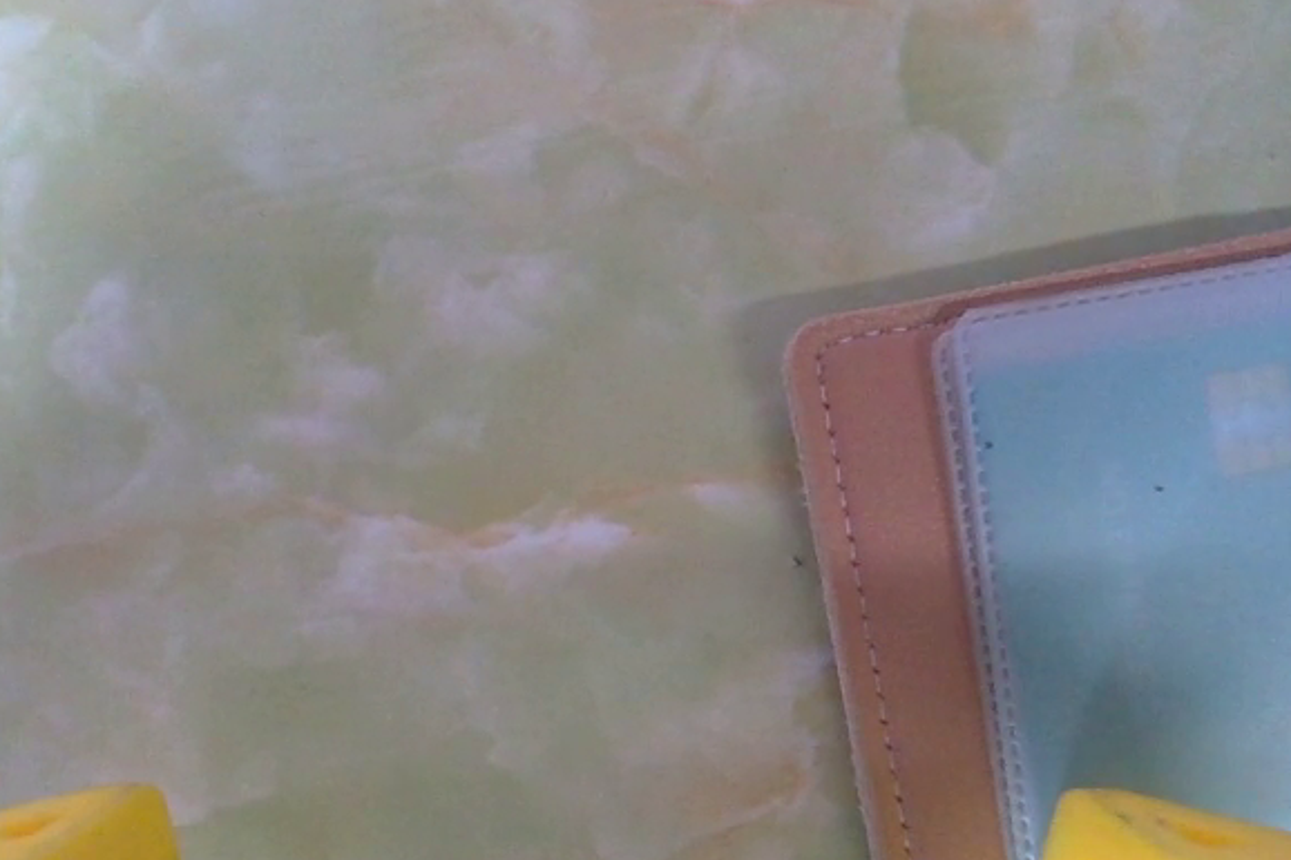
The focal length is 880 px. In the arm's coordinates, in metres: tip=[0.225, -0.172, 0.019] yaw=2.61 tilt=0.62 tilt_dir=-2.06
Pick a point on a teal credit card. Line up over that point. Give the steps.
Teal credit card: at (1129, 421)
Where the gripper would land: (608, 764)
Gap right in the image ~ 0.058 m
Gap up in the image ~ 0.039 m
Image right, in the arm's axes = (cos(yaw), sin(yaw)) = (cos(2.61), sin(2.61)) = (-0.862, 0.507)
Image up, in the arm's axes = (-sin(yaw), cos(yaw)) = (-0.507, -0.862)
Move = gap right * image right + gap up * image up = 0.058 * (-0.862, 0.507) + 0.039 * (-0.507, -0.862) = (-0.070, -0.004) m
Goal = tip + move = (0.225, -0.172) + (-0.070, -0.004) = (0.155, -0.176) m
Length of the move = sqrt((-0.070)**2 + (-0.004)**2) = 0.070 m
Lined up before moving (within 0.02 m)? 0.070 >= 0.02, so no
